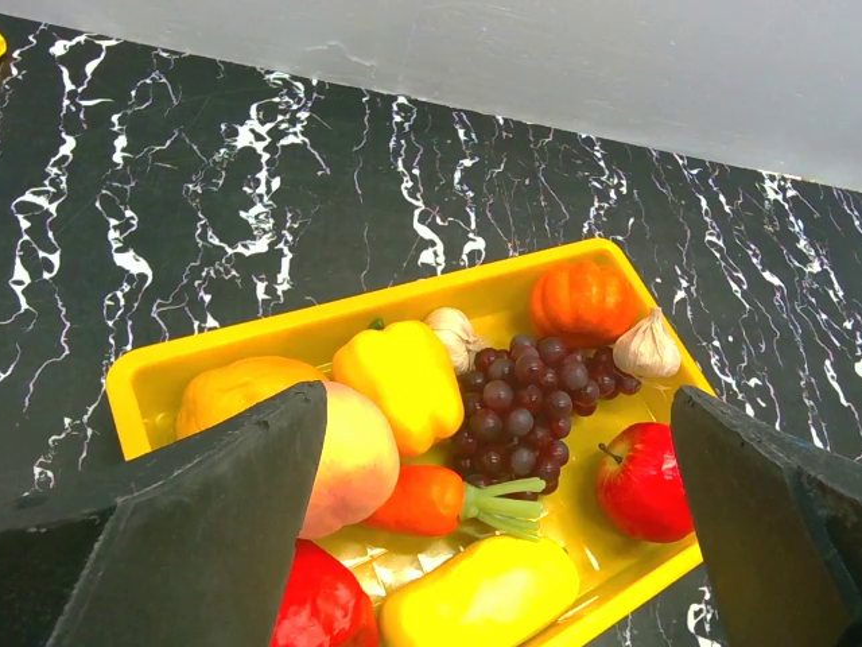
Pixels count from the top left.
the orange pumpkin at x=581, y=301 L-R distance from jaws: Right 5.8 centimetres.
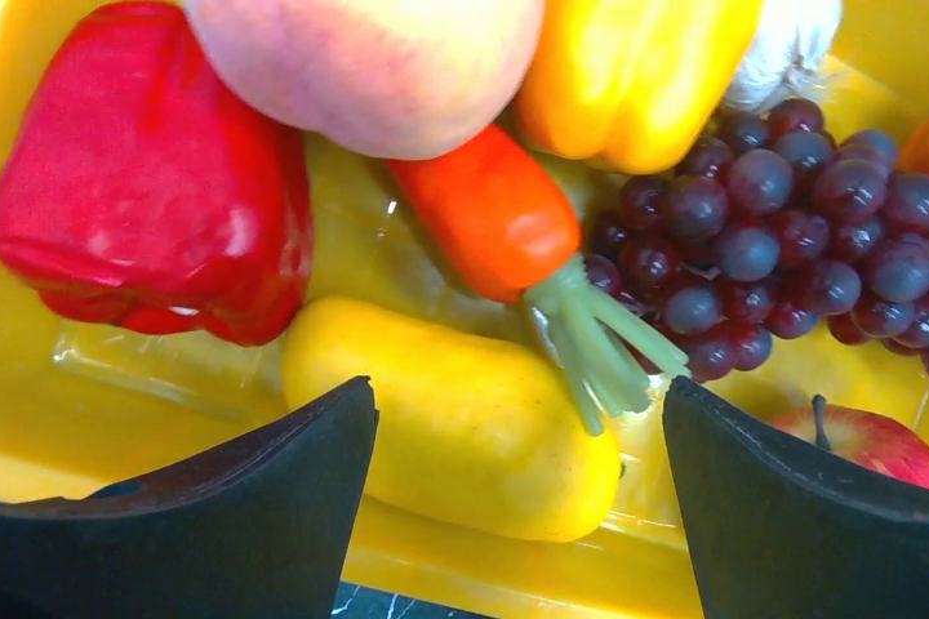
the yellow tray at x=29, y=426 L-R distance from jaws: Left 13.3 centimetres.
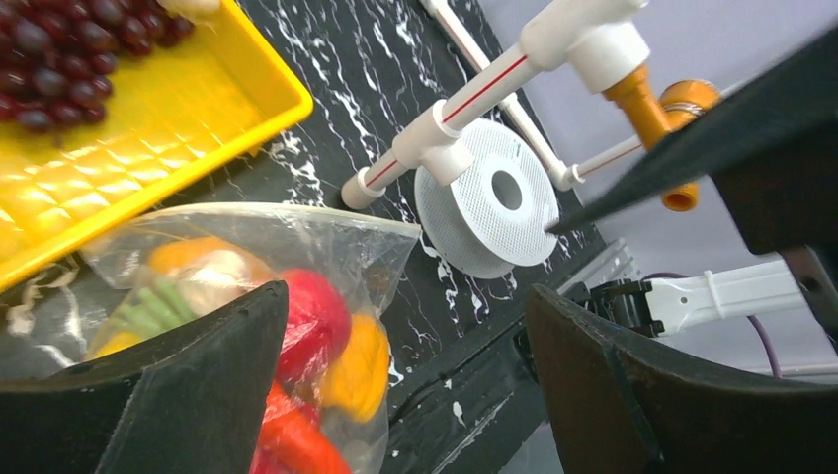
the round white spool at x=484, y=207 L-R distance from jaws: Right 8.8 centimetres.
